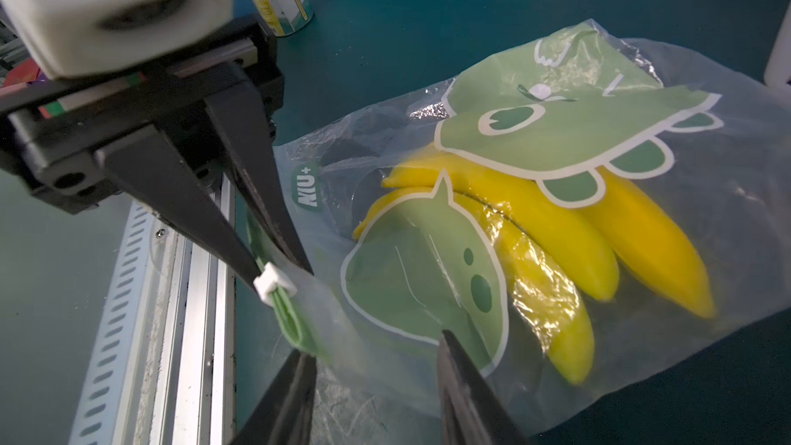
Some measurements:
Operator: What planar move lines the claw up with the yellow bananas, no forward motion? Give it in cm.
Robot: Right: 8.5cm / up: 1.3cm
